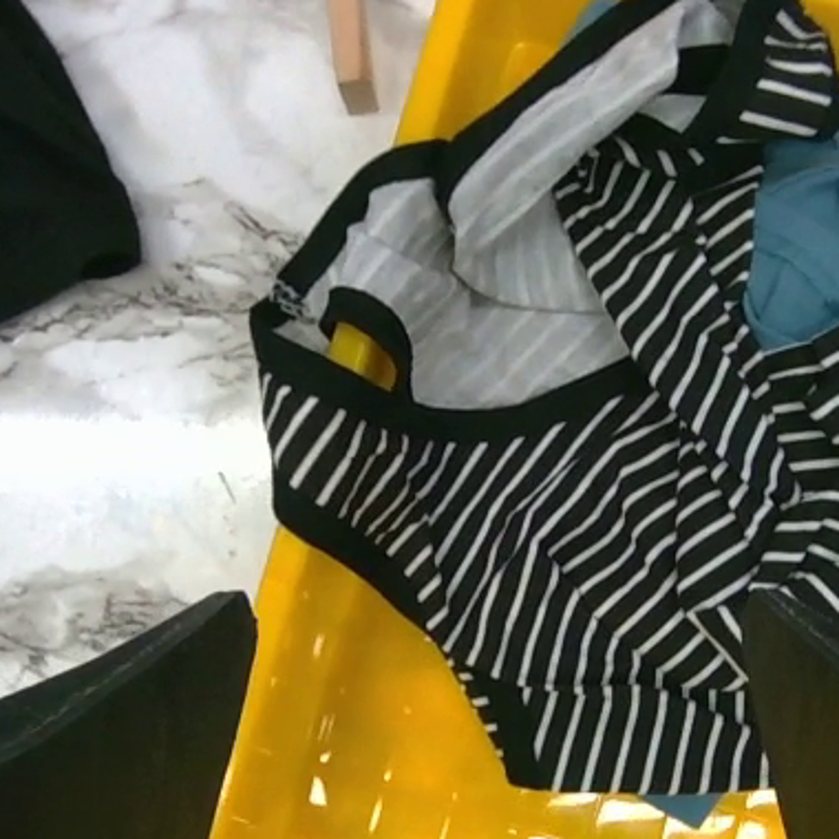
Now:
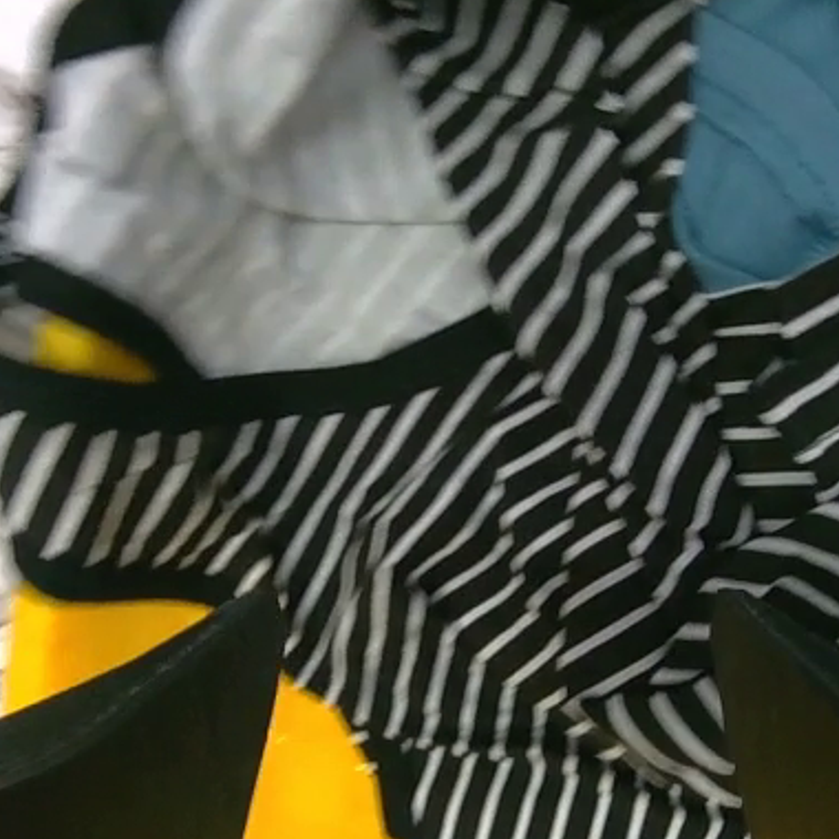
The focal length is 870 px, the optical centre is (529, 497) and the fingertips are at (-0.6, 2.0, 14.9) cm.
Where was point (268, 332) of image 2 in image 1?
[446, 380]
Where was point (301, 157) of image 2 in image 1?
[498, 261]
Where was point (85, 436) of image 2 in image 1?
[353, 419]
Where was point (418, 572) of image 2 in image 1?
[553, 549]
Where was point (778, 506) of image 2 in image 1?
[814, 482]
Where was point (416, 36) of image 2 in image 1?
[576, 195]
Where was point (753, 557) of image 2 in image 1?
[809, 505]
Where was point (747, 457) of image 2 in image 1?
[795, 450]
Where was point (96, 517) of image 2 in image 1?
[350, 481]
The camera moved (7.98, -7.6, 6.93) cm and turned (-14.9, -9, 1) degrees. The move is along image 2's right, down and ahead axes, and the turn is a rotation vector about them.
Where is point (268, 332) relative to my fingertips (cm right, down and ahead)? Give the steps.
Match in image 1: (446, 380)
Lens distortion: small
Without the rotation = (446, 380) rotated by (14.9, 9, -1) degrees = (578, 136)
Parallax in x = 578 - 268 = 310 px
Pixels from centre = 578 - 529 = 49 px
Depth = (focal length × move right - pixels from centre × move ahead) / parallax = (870 × 7.98 - 49 × 6.93) / 310 = (6942.6 - 339.57) / 310 = 6603.03 / 310 = 21.3 cm
Right of the camera = (x - centre x) × depth / focal length = (268 - 529) × 21.3 / 870 = -6.4 cm
Down from the camera = (y - centre y) × depth / focal length = (332 - 497) × 21.3 / 870 = -4.0 cm
From the fingertips = (right, down, depth) - fingertips = (-6.4, -4.0, 21.3) - (-0.6, 2.0, 14.9) = (-5.8, -6.0, 6.4) cm
Would closing now pinch that exact spot? no
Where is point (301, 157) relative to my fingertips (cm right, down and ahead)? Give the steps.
Match in image 1: (498, 261)
Lens distortion: small
Without the rotation = (498, 261) rotated by (14.9, 9, -1) degrees = (634, -11)
Parallax in x = 634 - 301 = 333 px
Pixels from centre = 634 - 529 = 105 px
Depth = (focal length × move right - pixels from centre × move ahead) / parallax = (870 × 7.98 - 105 × 6.93) / 333 = (6942.6 - 727.65) / 333 = 6214.95 / 333 = 18.7 cm
Right of the camera = (x - centre x) × depth / focal length = (301 - 529) × 18.7 / 870 = -4.9 cm
Down from the camera = (y - centre y) × depth / focal length = (157 - 497) × 18.7 / 870 = -7.3 cm
From the fingertips = (right, down, depth) - fingertips = (-4.9, -7.3, 18.7) - (-0.6, 2.0, 14.9) = (-4.3, -9.3, 3.8) cm
Would closing now pinch that exact spot? no
